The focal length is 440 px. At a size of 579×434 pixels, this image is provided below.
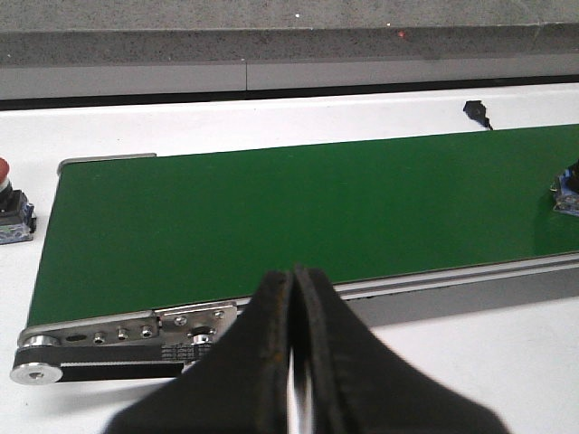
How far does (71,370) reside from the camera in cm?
27.5

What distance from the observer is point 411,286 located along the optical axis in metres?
0.326

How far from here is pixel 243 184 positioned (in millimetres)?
372

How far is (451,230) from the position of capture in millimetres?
350

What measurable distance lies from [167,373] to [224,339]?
9.92 inches

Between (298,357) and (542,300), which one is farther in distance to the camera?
(542,300)

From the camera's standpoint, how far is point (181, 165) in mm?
383

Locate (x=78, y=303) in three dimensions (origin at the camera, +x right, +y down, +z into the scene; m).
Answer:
(-0.136, 0.068, 0.286)

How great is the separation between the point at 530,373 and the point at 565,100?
1.433ft

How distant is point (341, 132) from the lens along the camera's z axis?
0.543 m

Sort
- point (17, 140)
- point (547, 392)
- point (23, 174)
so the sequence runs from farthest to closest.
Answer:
1. point (17, 140)
2. point (23, 174)
3. point (547, 392)

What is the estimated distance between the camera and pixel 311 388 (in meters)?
0.083

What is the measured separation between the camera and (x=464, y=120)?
1.882 feet

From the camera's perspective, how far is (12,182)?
1.479 ft

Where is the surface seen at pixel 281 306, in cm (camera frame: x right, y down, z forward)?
(-0.2, 2.3, 9.3)

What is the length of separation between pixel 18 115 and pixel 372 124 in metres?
0.422

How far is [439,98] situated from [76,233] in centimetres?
48.4

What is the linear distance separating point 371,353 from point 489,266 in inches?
11.45

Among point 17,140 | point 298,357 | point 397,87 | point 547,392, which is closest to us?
point 298,357

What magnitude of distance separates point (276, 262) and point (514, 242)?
185 millimetres

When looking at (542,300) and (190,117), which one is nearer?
(542,300)

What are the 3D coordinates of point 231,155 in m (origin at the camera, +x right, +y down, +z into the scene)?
(-0.053, -0.037, 0.396)
